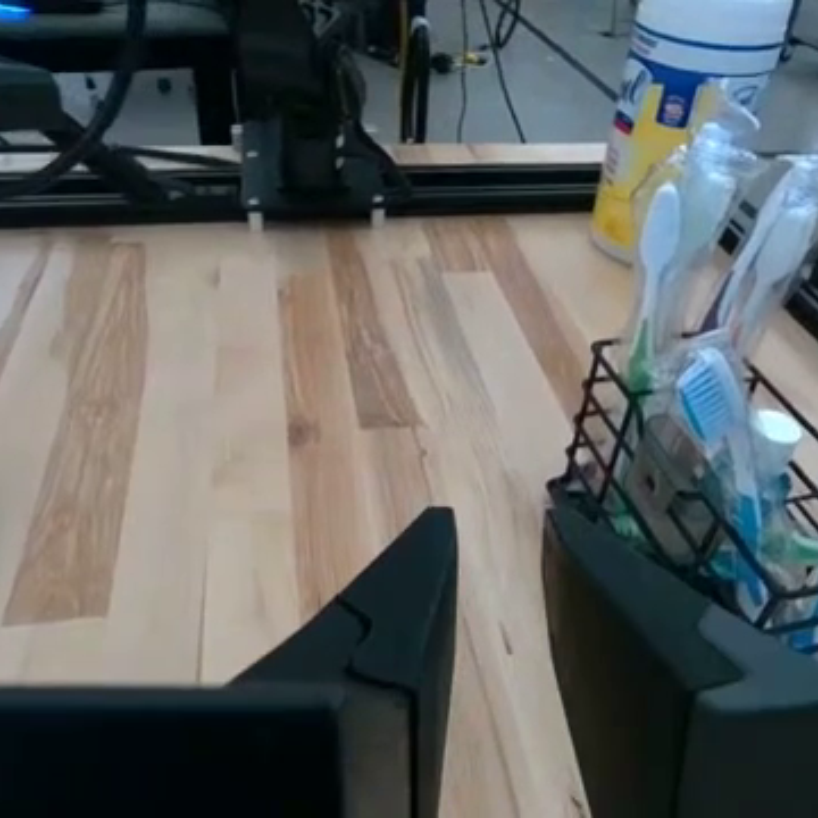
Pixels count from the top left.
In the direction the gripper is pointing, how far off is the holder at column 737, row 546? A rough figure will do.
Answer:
140 millimeters
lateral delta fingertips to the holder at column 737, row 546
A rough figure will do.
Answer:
right: 102 millimeters
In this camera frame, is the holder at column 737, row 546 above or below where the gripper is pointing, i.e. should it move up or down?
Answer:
down
